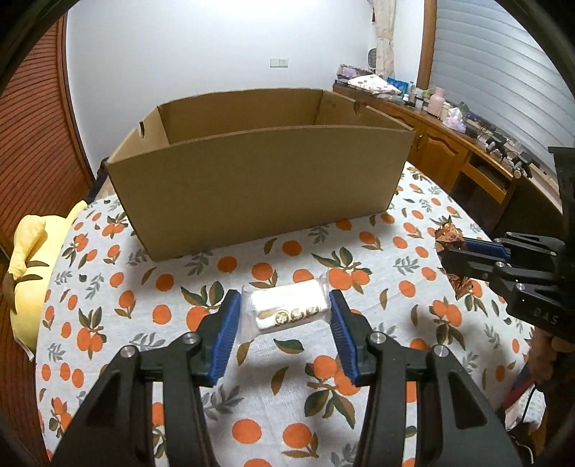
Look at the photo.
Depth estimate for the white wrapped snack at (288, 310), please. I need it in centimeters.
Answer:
Roughly 11 cm.
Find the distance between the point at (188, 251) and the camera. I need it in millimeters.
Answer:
Roughly 215 mm.
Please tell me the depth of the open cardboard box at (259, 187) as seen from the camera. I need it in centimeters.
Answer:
Roughly 19 cm.
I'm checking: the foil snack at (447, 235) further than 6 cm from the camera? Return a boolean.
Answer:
True
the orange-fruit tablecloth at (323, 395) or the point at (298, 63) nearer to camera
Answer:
The orange-fruit tablecloth at (323, 395).
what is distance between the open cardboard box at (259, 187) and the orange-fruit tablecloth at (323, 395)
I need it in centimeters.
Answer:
Roughly 18 cm.
